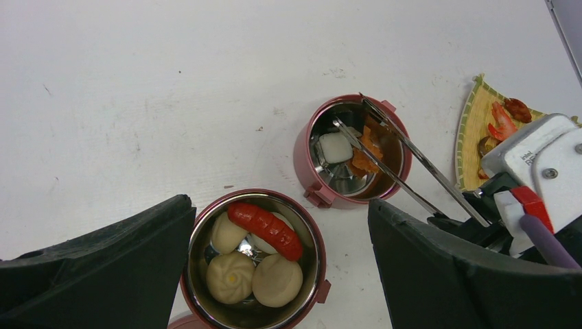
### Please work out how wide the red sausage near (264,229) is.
0.027 metres.

